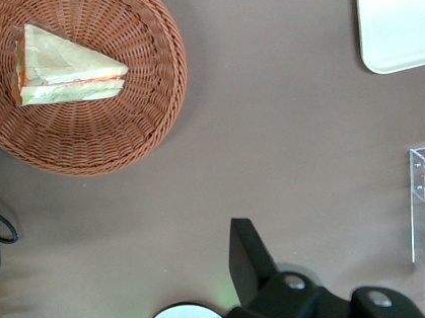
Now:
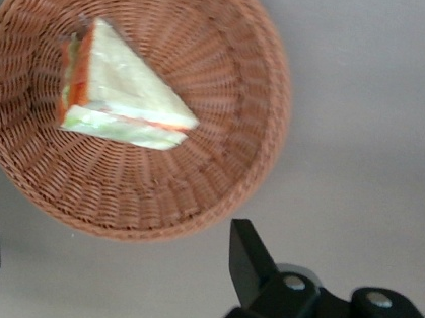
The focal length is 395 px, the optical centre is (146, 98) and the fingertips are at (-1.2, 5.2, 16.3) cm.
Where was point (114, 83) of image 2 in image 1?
[47, 63]
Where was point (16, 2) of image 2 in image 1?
out of view
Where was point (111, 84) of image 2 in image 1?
[43, 65]
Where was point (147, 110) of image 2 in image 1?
[78, 73]
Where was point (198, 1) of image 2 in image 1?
out of view
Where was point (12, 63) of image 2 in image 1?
out of view
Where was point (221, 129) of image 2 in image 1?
[150, 65]
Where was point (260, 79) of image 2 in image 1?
[153, 20]
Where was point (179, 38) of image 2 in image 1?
[89, 15]
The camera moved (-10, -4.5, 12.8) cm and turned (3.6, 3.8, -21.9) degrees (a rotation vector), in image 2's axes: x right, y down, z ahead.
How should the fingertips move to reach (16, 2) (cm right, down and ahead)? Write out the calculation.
Same point in image 1: out of view, so can't triangulate
Estimated depth ≈ 34.6 cm
Right of the camera = (x - centre x) * depth / focal length = (16 - 146) * 34.6 / 395 = -11.4 cm
Down from the camera = (y - centre y) * depth / focal length = (2 - 98) * 34.6 / 395 = -8.4 cm
Offset = (right, down, depth) - fingertips = (-11.4, -8.4, 34.6) - (-1.2, 5.2, 16.3) = (-10.2, -13.6, 18.3) cm
Between the fingers? no
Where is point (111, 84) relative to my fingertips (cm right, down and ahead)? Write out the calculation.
Same point in image 1: (43, 65)
Lens distortion: small
Corrected for the turn = (43, 65) rotated by (-3.6, -3.8, 21.9) degrees = (31, 48)
Parallax in x = 31 - 111 = -80 px
Pixels from centre = 31 - 146 = -115 px
Depth = (focal length * move right - pixels from centre * move ahead) / parallax = (395 * (-10) - (-115) * 12.8) / (-80) = (-3950 - (-1472)) / (-80) = -2478 / (-80) = 31.0 cm
Right of the camera = (x - centre x) * depth / focal length = (111 - 146) * 31.0 / 395 = -2.7 cm
Down from the camera = (y - centre y) * depth / focal length = (84 - 98) * 31.0 / 395 = -1.1 cm
Offset = (right, down, depth) - fingertips = (-2.7, -1.1, 31.0) - (-1.2, 5.2, 16.3) = (-1.5, -6.3, 14.7) cm
Between the fingers? no
